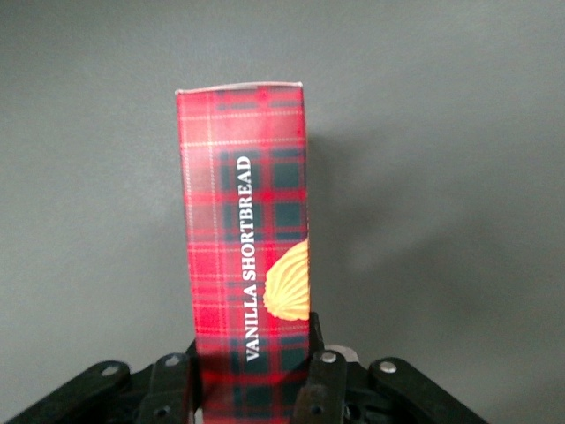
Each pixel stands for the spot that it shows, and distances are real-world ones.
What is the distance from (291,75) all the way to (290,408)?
0.674 feet

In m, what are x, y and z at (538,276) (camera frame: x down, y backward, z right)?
(0.044, -0.248, 0.185)

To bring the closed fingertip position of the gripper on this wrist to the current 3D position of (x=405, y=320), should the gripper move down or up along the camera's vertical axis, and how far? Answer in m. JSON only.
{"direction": "down", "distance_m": 0.026}

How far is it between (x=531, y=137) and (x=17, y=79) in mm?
371

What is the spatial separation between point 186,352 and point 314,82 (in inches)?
7.53

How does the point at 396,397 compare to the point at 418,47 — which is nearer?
the point at 396,397

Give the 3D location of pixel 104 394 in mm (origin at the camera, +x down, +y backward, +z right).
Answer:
(52, -99, -53)

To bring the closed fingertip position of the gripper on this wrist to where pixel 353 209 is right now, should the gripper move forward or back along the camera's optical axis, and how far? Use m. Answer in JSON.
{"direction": "forward", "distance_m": 0.086}

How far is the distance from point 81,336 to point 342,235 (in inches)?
8.84

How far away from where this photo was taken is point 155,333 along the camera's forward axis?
27.2 cm

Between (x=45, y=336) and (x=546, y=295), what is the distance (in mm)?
390

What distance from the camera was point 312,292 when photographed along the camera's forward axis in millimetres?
261

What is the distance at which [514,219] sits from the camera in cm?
24.4

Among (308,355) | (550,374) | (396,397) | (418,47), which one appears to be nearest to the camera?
(396,397)

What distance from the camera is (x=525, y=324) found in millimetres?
253

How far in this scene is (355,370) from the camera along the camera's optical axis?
11.5 cm

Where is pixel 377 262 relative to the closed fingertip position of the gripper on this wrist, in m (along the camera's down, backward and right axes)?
(-0.018, -0.091, 0.081)

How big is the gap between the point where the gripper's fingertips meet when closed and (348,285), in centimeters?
11.2

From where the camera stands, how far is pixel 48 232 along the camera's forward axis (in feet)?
0.872

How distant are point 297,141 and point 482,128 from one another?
0.630 feet

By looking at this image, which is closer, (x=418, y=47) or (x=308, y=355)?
(x=308, y=355)

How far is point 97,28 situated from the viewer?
24.3 cm

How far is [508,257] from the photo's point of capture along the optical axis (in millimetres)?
248

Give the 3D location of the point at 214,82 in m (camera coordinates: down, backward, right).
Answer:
(-0.095, -0.243, -0.050)

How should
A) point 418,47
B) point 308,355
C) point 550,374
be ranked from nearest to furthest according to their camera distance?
point 308,355 → point 418,47 → point 550,374

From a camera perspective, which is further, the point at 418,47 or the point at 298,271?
the point at 418,47

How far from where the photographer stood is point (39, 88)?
251 millimetres
